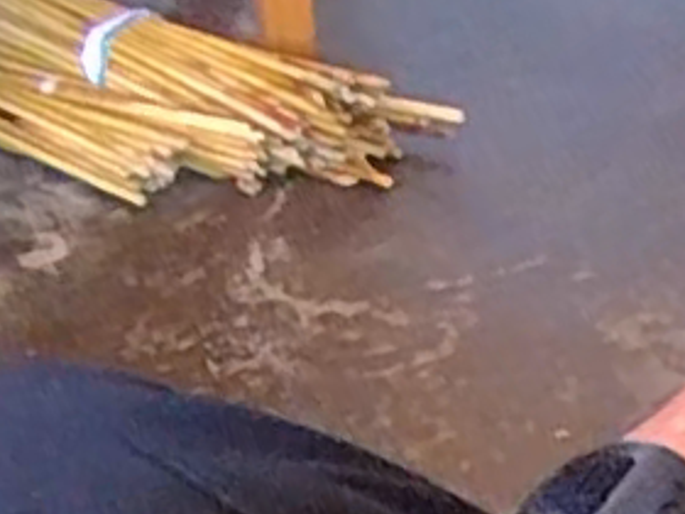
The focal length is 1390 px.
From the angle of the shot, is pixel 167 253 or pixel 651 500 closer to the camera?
pixel 651 500

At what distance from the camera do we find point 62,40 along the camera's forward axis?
1.317m

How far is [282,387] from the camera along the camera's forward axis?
1.048 m

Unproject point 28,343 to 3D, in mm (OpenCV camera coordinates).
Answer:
(-248, 69, 1087)

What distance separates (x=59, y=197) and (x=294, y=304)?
25.5cm

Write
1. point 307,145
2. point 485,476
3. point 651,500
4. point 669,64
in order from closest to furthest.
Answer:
point 651,500 < point 485,476 < point 307,145 < point 669,64

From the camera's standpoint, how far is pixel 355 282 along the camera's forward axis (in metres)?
1.129

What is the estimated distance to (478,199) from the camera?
1.209 meters

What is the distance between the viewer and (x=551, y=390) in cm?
102.8

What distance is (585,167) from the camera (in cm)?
125.0

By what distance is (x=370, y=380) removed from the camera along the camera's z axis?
1051mm

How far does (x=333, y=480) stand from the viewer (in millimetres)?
404

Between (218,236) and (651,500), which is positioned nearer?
(651,500)

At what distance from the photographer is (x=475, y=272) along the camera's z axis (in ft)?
3.690

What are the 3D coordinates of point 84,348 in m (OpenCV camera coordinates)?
(-0.204, 0.073, 1.090)

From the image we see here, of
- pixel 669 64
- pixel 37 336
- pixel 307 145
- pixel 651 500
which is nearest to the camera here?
pixel 651 500

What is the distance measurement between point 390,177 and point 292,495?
0.848m

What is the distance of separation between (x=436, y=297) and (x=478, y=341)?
0.200ft

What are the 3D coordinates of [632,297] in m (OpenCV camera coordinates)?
(0.227, 0.032, 1.105)

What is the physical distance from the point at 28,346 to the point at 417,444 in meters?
0.318

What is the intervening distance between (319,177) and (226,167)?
0.083 meters

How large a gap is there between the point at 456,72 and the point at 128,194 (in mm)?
357

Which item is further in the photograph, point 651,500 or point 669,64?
point 669,64
